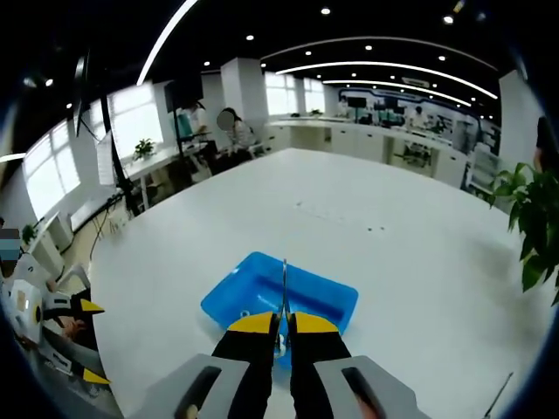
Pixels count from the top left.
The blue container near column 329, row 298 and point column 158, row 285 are 31 cm apart.
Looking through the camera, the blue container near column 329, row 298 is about 23 cm away.
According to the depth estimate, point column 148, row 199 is 168 cm from the camera.
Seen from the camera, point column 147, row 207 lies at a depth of 158 cm.
